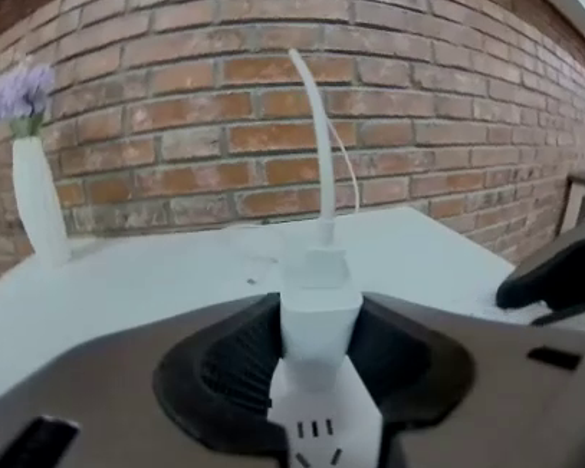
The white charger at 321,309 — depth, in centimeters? 8.2 centimeters.
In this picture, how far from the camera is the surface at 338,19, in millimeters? 263 millimeters.
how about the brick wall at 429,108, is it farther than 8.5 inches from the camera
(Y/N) Y.
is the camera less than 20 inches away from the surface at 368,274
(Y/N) Y.
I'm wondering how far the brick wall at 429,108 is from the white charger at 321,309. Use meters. 0.474 meters.
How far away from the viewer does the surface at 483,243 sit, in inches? 20.9 inches.
